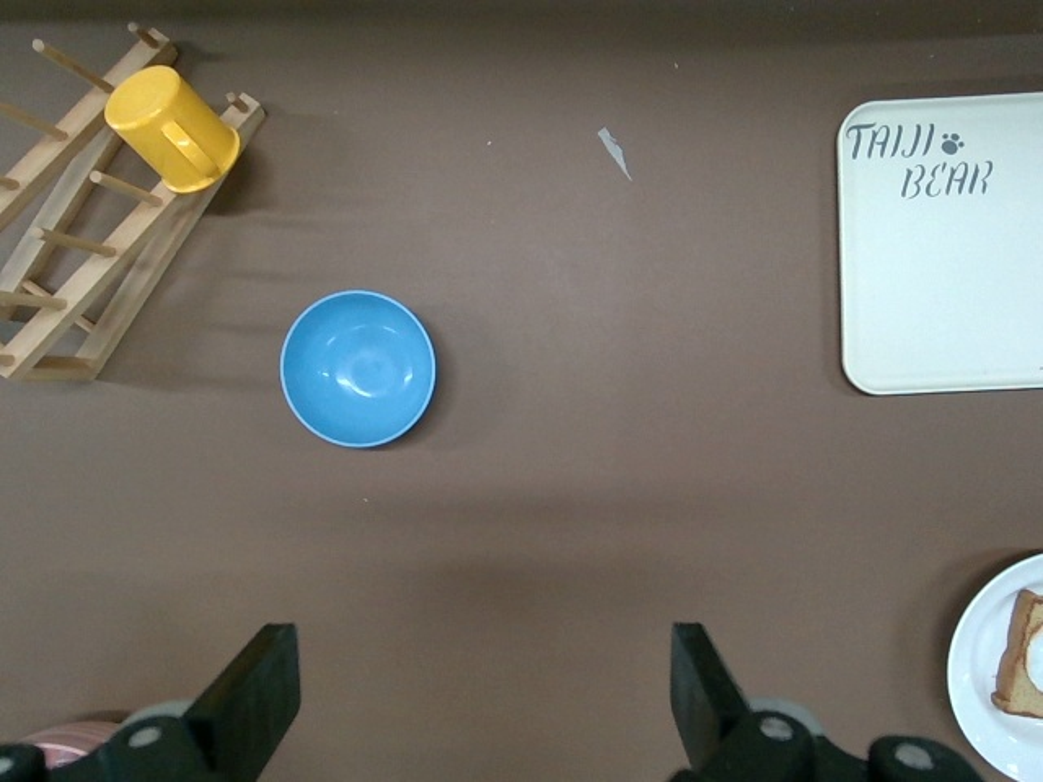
is the blue bowl near (x=356, y=367) thinner than 2.6 inches across
Yes or no? no
what depth is the blue bowl near (x=356, y=367) at 22.7 inches
I want to know how far the white plate near (x=939, y=180) is from the camera. 22.2 inches
